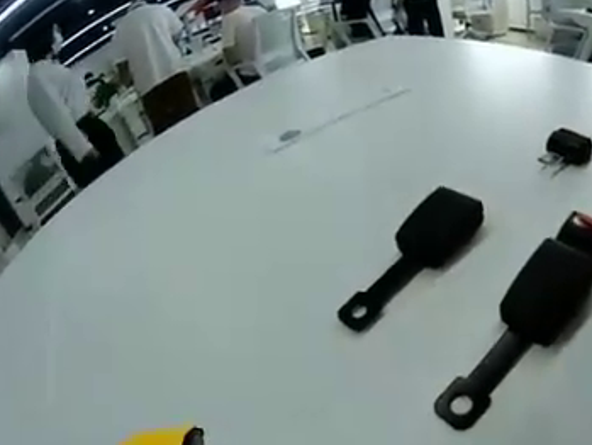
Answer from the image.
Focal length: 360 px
[request] distance camera the spot at x=406, y=129
a. 0.887 m
b. 0.499 m
[reply] b. 0.499 m
[request] Which one is farther, camera-wise: the spot at x=277, y=281 or the spot at x=277, y=133?
a. the spot at x=277, y=281
b. the spot at x=277, y=133
[reply] b. the spot at x=277, y=133
[request] What's the z-distance of the spot at x=526, y=343 from the camera?
a. 0.100 m
b. 0.201 m
[reply] b. 0.201 m
